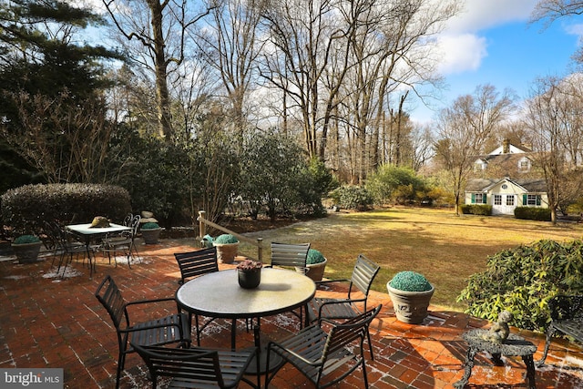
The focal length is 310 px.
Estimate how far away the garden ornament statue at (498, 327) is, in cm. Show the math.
Edges: (510, 312), (483, 339)
Physical span ≈ 32.7 cm
Span in the image = √((510 - 483)² + (339 - 312)²) = 38 px
Depth = focal length × physical span / span in the image = 310 × 32.7 / 38 = 266.8 cm
